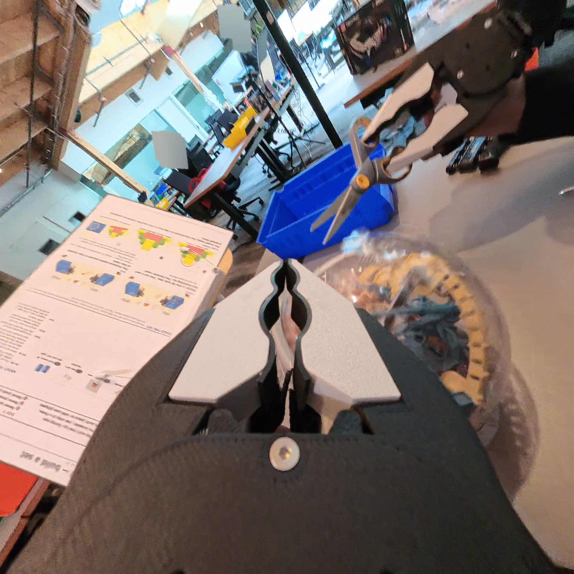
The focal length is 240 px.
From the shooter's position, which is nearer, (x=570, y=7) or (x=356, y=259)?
(x=356, y=259)

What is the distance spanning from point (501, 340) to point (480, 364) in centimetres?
5.6

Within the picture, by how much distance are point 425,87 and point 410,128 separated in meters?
0.747

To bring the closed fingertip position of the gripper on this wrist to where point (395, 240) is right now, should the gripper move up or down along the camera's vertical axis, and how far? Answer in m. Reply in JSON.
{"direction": "up", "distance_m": 0.070}

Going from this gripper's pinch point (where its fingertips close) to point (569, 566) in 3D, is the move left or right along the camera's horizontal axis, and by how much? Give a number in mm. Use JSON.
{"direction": "right", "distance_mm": 202}

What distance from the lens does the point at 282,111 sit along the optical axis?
2.862 meters

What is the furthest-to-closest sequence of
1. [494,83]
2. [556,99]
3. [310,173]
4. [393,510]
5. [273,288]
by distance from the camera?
1. [310,173]
2. [556,99]
3. [494,83]
4. [273,288]
5. [393,510]

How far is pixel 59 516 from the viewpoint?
0.146 ft

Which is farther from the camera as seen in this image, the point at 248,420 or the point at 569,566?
the point at 248,420

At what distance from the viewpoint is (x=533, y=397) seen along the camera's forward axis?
228 mm

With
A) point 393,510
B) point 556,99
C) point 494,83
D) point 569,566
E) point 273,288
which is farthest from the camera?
point 556,99

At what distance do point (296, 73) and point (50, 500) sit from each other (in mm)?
2477

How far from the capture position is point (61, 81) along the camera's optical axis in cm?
438.9

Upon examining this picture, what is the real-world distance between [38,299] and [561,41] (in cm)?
248.6

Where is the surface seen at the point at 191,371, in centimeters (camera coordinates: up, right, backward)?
(-2.5, -2.8, -7.0)

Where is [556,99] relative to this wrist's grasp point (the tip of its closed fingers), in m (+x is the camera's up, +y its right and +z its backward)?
(0.187, 0.290, -0.107)

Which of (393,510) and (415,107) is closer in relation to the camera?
(393,510)

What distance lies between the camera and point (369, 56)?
4.438ft

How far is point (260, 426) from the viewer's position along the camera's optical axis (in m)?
0.319

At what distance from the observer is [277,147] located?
3.546 metres

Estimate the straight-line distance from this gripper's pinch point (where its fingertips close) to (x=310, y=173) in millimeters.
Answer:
552

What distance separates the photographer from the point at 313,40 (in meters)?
4.620

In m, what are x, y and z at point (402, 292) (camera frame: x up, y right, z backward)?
(-0.004, 0.092, -0.191)

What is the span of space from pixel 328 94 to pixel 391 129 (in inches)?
198.63

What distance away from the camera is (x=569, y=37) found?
130.2 cm

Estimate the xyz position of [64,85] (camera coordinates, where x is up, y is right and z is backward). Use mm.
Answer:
(3796, -4197, -4548)

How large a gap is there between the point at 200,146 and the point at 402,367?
15.944ft
